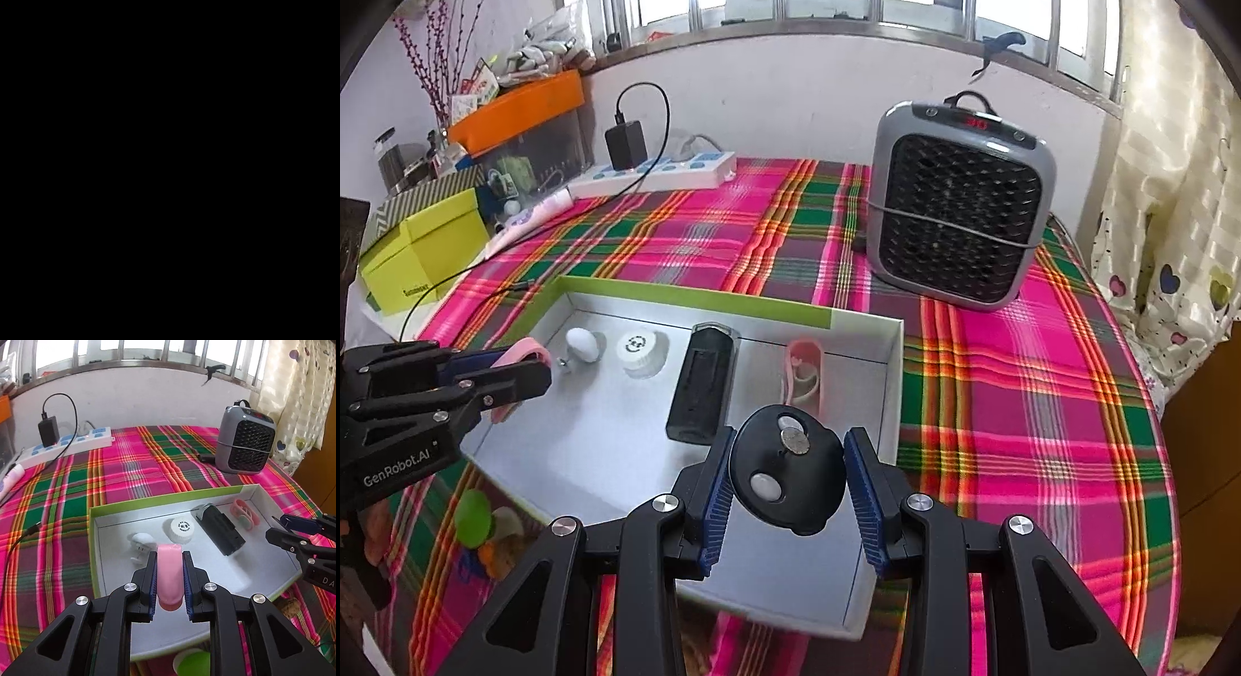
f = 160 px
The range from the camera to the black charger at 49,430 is 24.8 centimeters.
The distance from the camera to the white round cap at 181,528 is 16.6 centimeters.
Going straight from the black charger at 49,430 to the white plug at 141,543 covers 33.0 centimeters.
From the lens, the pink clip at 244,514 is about 19.5 centimeters away.
